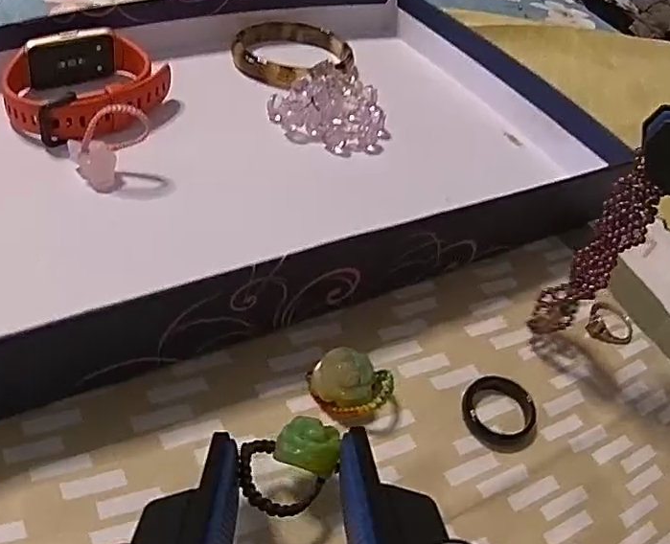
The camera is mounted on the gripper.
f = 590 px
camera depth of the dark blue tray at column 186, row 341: 149 millimeters
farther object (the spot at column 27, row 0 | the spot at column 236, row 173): the spot at column 27, row 0
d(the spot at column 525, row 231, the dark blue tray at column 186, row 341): 128 millimeters
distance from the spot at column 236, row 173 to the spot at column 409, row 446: 120 millimeters
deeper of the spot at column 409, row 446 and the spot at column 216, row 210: the spot at column 216, row 210
